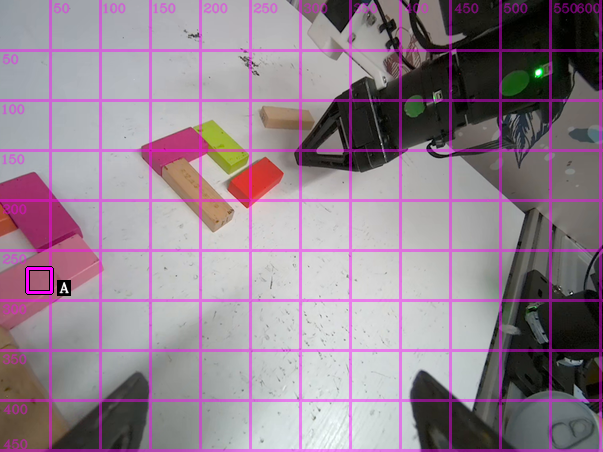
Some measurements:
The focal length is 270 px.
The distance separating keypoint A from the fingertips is 175 millimeters.
